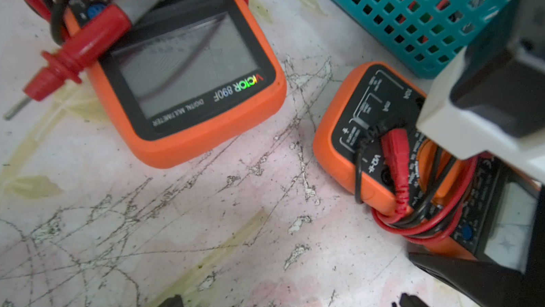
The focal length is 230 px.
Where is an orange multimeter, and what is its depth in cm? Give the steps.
Location: (188, 81)
Edges: (109, 116), (260, 30)
Apparent size = sqrt((260 - 109)**2 + (116 - 30)**2) = 174 px
Real size ~ 7.8 cm
Distance = focal length * real size / apparent size = 230 * 7.8 / 174 = 10.3 cm
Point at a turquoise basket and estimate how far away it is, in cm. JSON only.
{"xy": [424, 18], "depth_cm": 15.5}
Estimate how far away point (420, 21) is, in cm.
15.7
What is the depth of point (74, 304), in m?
0.117
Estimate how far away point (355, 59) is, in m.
0.186
